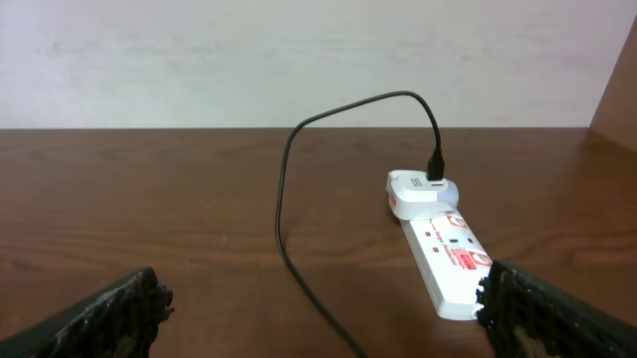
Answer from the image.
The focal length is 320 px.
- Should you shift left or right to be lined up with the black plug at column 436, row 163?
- Right
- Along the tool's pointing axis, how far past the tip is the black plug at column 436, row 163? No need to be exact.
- 246 mm
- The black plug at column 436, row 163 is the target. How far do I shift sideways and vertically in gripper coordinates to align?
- Right: 126 mm; down: 57 mm
